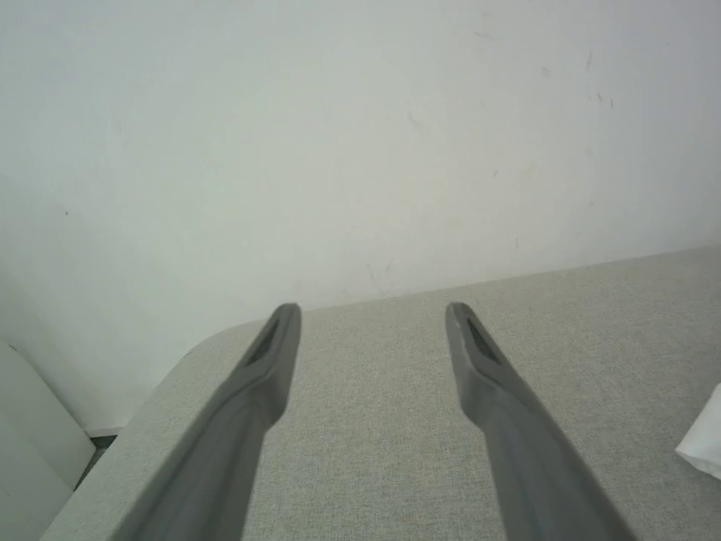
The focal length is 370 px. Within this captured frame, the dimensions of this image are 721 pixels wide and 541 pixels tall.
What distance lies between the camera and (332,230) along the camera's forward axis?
63.6 centimetres

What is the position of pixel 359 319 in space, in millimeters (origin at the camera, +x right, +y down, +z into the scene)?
(-1, 61, 452)

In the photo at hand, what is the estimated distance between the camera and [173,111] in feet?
1.88

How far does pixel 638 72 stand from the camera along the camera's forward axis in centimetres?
49.6

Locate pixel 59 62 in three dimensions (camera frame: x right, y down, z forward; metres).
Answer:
(-0.442, -0.306, 0.557)

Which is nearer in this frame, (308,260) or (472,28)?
(472,28)

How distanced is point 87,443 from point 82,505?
2.261 feet

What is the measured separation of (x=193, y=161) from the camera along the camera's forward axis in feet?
1.98

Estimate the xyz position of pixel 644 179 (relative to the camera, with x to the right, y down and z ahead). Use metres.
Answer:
(0.466, -0.150, 0.566)

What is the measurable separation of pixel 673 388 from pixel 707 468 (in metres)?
0.07

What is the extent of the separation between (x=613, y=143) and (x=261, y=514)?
0.66 metres

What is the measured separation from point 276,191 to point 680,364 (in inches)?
22.10

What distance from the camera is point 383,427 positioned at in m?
0.29

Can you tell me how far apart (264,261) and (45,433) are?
599 millimetres

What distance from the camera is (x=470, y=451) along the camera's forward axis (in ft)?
0.83

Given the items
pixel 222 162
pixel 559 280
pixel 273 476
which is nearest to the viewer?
pixel 273 476

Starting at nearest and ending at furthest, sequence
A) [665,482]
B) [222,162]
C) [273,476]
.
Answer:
[665,482] → [273,476] → [222,162]

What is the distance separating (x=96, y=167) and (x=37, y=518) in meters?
0.65

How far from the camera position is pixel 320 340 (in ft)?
1.43

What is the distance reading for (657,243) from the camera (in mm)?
601

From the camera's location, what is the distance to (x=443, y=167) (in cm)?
57.9

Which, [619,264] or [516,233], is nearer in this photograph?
[619,264]
